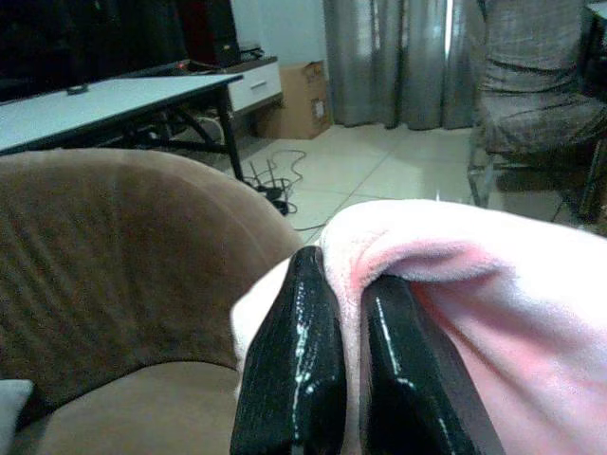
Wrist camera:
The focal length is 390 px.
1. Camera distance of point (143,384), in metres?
0.613
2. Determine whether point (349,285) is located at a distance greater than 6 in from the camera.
no
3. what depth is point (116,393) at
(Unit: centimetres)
60.3
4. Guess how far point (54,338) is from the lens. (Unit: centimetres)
58.9
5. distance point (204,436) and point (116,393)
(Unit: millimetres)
182
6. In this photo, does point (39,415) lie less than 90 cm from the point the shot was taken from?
yes
